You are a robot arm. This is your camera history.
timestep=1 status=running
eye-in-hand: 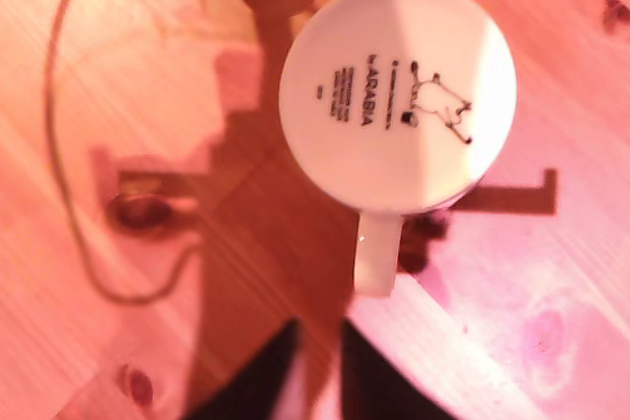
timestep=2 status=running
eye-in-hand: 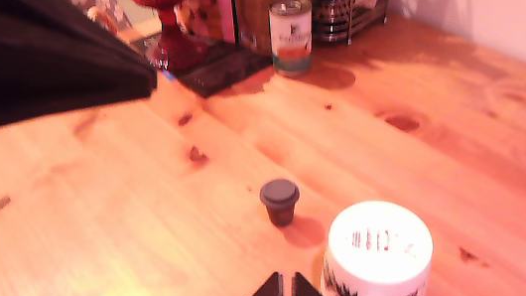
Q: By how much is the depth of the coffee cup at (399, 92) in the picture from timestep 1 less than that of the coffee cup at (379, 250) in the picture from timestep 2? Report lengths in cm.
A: 12.4 cm
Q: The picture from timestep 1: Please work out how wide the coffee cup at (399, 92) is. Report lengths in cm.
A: 6.9 cm
